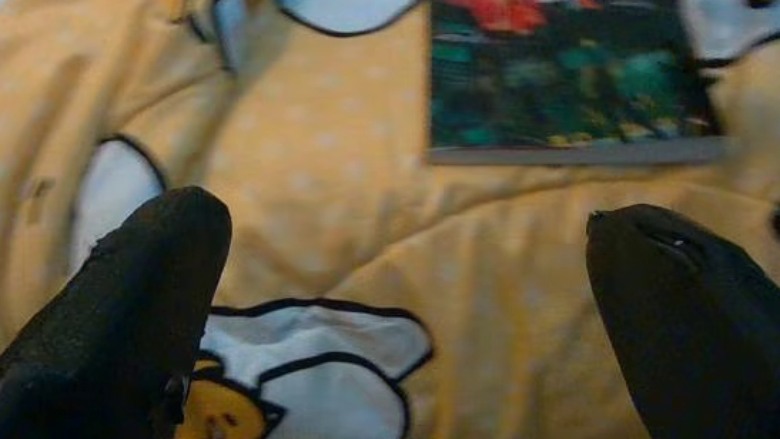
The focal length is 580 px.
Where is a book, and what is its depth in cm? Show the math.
Location: (562, 67)
Opposite edges: (431, 29), (683, 29)
Span in the image = 683 - 431 = 252 px
True span ≈ 13.8 cm
Depth = focal length · true span / span in the image = 580 · 13.8 / 252 = 31.8 cm
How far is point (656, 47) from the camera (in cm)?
31.2
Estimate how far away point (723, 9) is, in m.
0.326
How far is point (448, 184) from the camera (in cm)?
30.0
